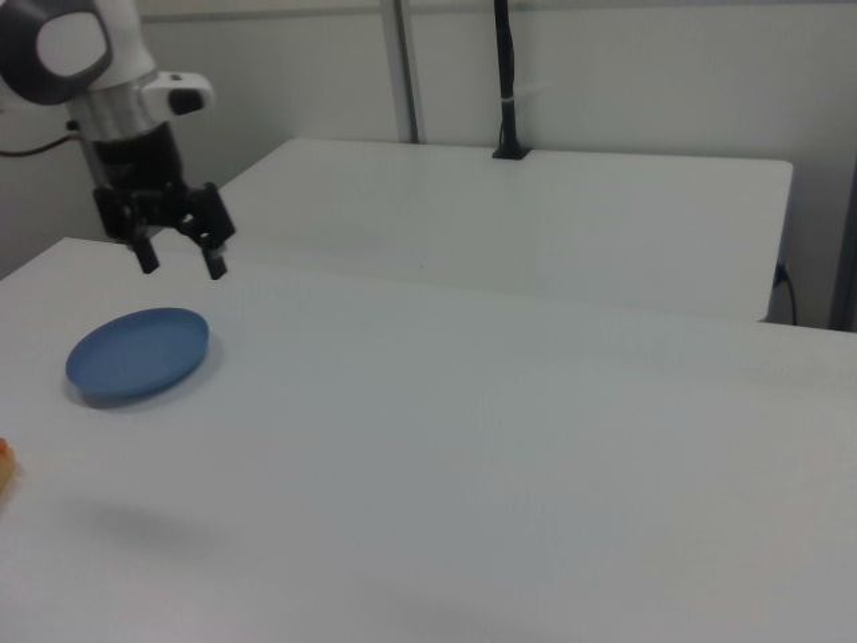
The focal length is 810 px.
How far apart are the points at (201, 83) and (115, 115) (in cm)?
8.6
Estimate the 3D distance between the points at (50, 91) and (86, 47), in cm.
4.9
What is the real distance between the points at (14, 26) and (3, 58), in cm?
2.6
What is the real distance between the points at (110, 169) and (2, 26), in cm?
18.3
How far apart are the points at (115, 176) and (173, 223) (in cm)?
7.1
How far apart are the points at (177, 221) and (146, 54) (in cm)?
16.2
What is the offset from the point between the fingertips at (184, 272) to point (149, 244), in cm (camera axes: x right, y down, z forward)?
-4.1, -3.2, 0.8
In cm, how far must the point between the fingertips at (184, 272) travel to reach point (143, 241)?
5.6
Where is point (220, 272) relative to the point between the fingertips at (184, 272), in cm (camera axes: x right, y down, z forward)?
4.8, 0.2, -3.1
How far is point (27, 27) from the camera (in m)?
0.63
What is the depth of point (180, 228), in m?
0.83
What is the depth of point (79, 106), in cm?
74.8
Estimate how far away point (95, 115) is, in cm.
74.9
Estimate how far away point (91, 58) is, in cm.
68.2
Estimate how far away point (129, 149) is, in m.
0.77
